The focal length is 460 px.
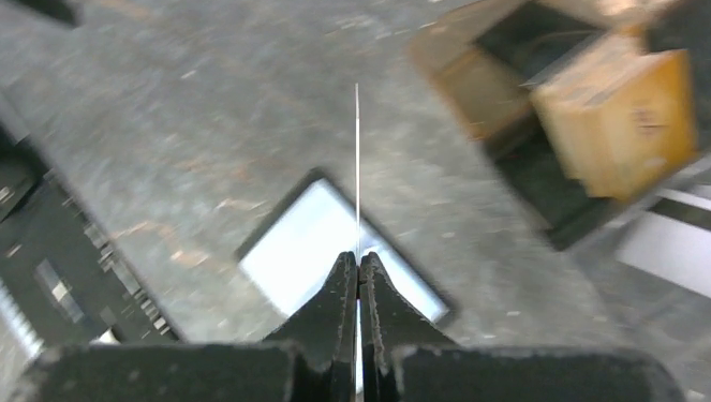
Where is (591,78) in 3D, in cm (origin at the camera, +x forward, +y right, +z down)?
(26.0, 13.4, -6.9)

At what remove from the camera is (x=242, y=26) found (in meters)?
0.408

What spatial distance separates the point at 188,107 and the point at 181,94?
14mm

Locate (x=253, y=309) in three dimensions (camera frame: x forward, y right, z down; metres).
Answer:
(0.383, -0.084, 0.089)

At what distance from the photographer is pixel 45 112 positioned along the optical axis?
462 mm

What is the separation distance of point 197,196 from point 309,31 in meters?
0.170

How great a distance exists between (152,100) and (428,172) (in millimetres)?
262

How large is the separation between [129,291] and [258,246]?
5.55 inches

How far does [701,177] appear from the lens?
30.1cm

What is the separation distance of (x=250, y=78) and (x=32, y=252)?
27.3cm

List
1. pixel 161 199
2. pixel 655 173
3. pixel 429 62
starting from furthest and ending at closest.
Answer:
pixel 161 199
pixel 429 62
pixel 655 173

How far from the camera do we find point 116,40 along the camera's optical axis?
0.445 metres

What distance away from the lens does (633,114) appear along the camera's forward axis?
0.876 feet

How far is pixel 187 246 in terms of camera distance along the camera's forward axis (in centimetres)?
40.5

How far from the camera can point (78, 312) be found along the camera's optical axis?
428 millimetres

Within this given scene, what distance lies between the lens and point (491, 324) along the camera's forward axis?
1.084 feet

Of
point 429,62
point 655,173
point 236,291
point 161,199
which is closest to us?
point 655,173

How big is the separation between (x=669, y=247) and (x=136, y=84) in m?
0.450

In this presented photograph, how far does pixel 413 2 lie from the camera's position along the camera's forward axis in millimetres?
367

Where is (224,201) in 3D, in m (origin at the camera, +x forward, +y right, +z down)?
(0.399, -0.112, 0.000)

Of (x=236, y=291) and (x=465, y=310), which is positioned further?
(x=236, y=291)

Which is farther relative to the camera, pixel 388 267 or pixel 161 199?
pixel 161 199

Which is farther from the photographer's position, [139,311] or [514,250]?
[139,311]
